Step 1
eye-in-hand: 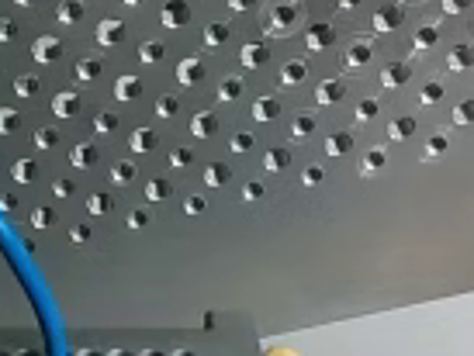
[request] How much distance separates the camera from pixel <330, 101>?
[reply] 34.0 centimeters
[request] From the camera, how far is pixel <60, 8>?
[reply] 30.6 centimeters
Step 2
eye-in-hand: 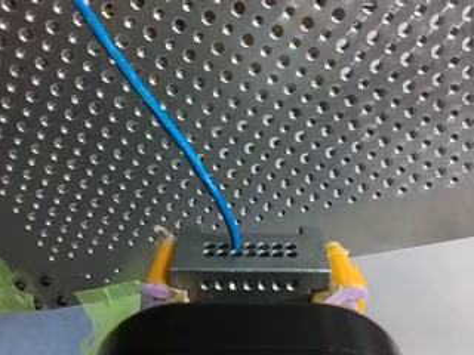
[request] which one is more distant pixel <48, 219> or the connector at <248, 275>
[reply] Pixel <48, 219>
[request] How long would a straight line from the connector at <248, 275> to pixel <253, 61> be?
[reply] 22.1 centimeters
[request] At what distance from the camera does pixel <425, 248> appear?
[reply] 40.1 centimeters
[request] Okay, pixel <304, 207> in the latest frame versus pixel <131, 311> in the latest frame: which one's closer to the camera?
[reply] Pixel <304, 207> in the latest frame
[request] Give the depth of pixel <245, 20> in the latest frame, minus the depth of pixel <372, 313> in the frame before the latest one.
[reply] -10.2 centimeters
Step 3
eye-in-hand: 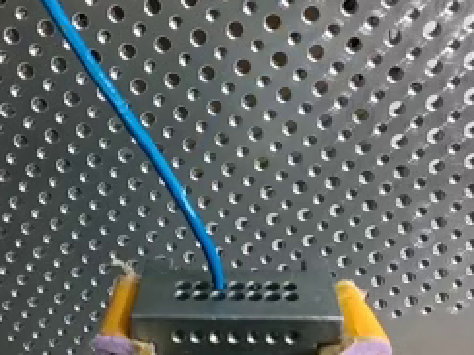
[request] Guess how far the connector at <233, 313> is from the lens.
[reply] 11.1 centimeters
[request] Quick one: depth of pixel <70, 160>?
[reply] 35.8 centimeters
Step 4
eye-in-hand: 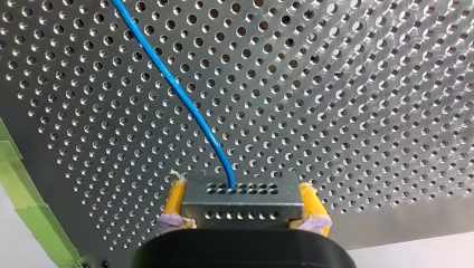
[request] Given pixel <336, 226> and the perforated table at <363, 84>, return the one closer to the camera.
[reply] The perforated table at <363, 84>
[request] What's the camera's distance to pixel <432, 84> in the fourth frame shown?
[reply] 32.2 centimeters
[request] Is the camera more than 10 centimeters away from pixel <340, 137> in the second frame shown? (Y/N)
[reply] Y
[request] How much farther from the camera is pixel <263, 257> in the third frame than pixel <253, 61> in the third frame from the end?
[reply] 8.2 centimeters
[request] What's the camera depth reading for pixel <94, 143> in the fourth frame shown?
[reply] 36.7 centimeters
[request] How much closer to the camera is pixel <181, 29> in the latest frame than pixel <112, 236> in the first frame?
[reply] 5.4 centimeters
